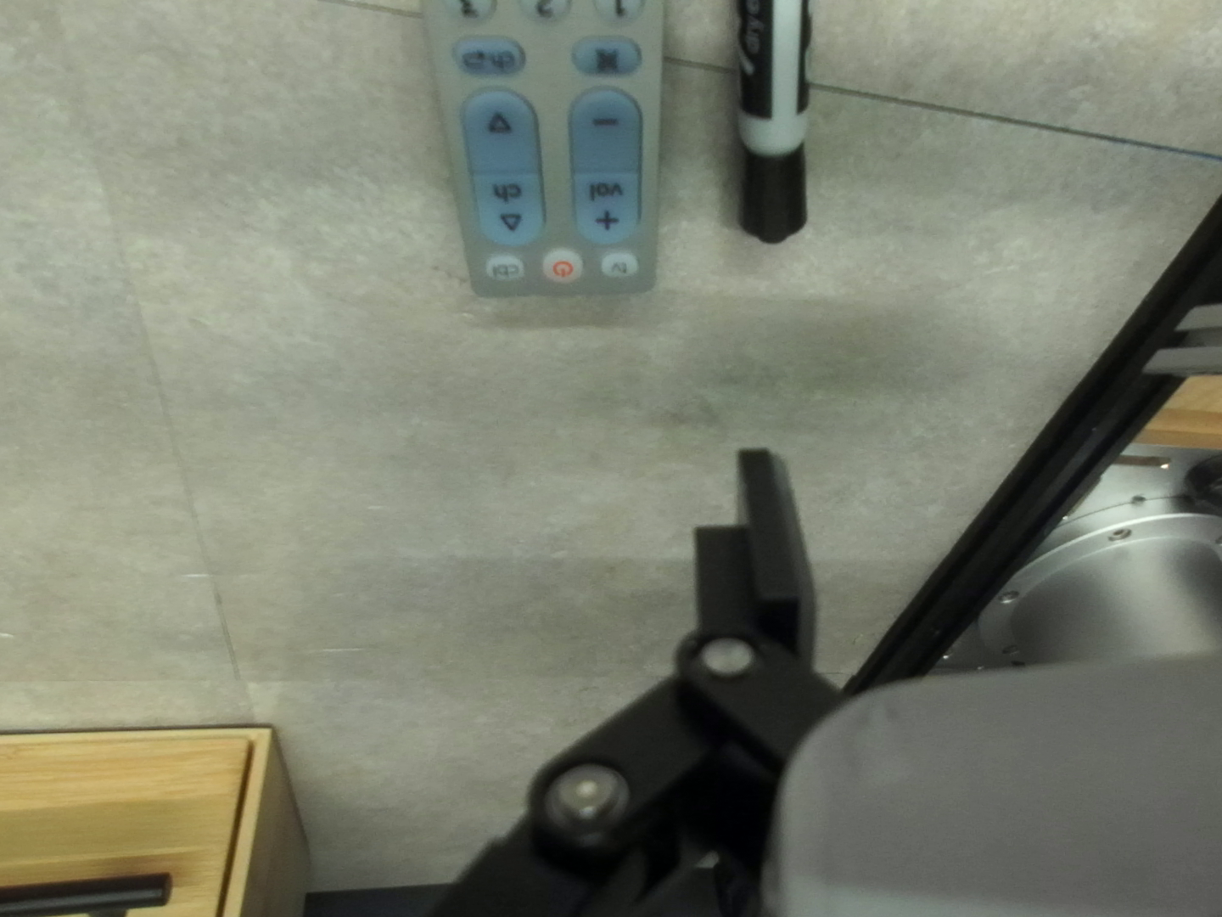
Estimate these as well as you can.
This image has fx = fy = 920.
Input: Making a two-panel strip of the black cap seen at 774,173 and the remote arranged as they are in the photo, which panel goes on the left, the black cap seen at 774,173 or the remote?
Output: the remote
Input: If you number the objects in this photo along a horizontal line so that the remote gets a smaller number than the black cap seen at 774,173, do you start counting from the left or right?
Output: left
